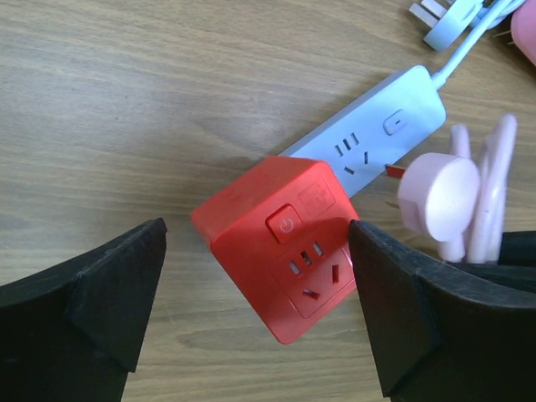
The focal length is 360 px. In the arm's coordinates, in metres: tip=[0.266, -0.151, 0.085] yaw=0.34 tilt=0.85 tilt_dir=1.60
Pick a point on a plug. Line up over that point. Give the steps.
Plug: pixel (275, 228)
Where the gripper would land: (257, 227)
Error right in the image ≈ 0.003 m
Error up in the image ≈ 0.001 m
Image right, in the arm's axes = (cos(yaw), sin(yaw)) = (cos(0.34), sin(0.34)) = (0.943, 0.333)
Image up, in the arm's axes = (-sin(yaw), cos(yaw)) = (-0.333, 0.943)
Move = error right × image right + error up × image up = 0.003 × (0.943, 0.333) + 0.001 × (-0.333, 0.943) = (0.002, 0.002) m
New position = tip + move = (0.266, -0.151) + (0.002, 0.002) = (0.268, -0.149) m
Distance to move = √(0.002² + 0.002²) = 0.003 m
Already lined up (within 0.02 m)? 0.003 < 0.02, so yes
